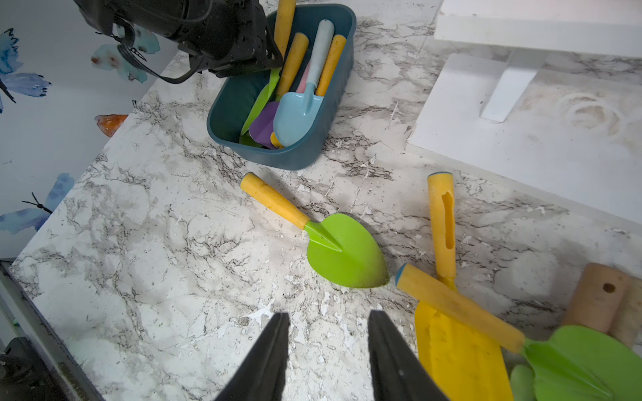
Q: my fingertips and the yellow shovel at pixel 452,346, less than 5 in apart? Answer in JSON.
A: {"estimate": false}
Q: does the gripper need to shift right to line up with the loose green shovel at pixel 312,236
Answer in JSON.
A: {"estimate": false}
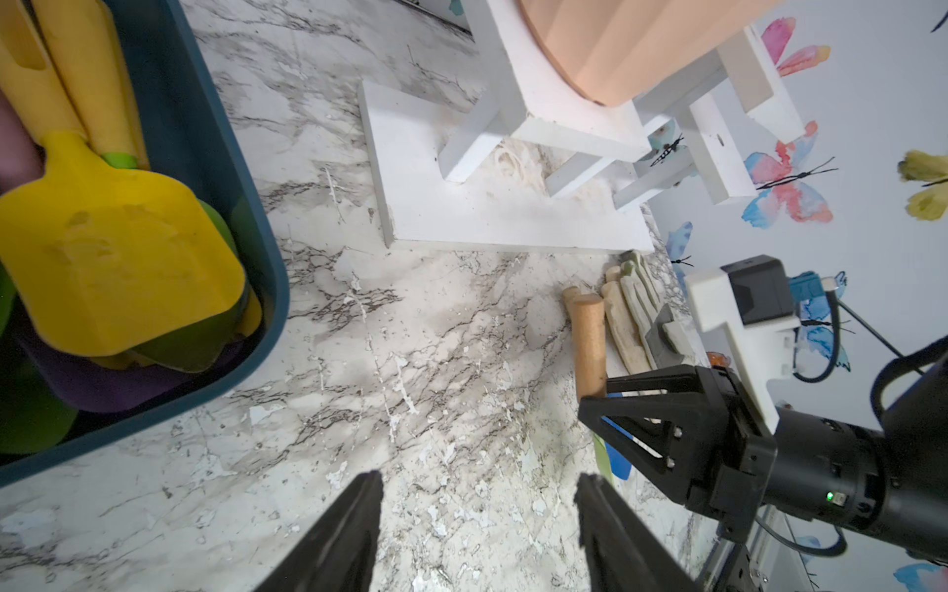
Q: my fingertips and the yellow shovel at pixel 117,257, less than 3.5 in apart? Answer in JSON.
A: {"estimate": false}
Q: does the gripper need to shift right to line up with the storage box at pixel 196,102
Answer in JSON.
A: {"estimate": false}
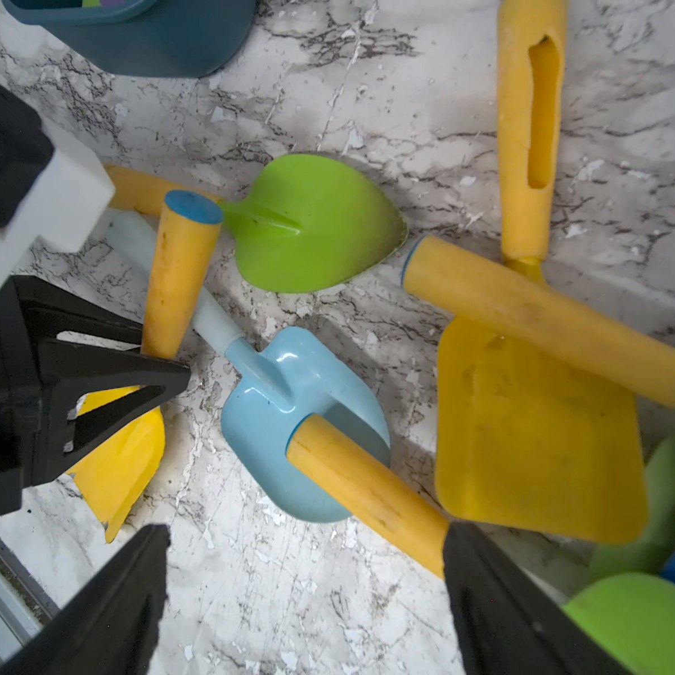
Q: my fingertips and the blue-capped handle at pixel 178,275, less than 7 in apart? Answer in JSON.
A: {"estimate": true}
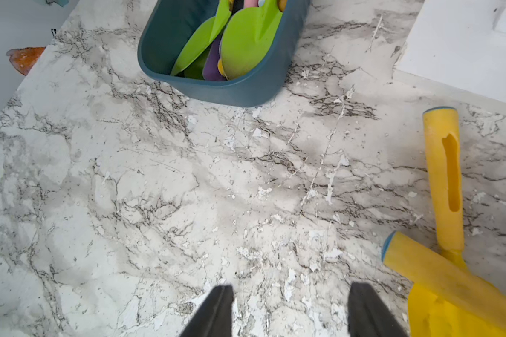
Q: my fingertips and the yellow shovel at pixel 444,175, less than 10 in apart? Answer in JSON.
A: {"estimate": true}
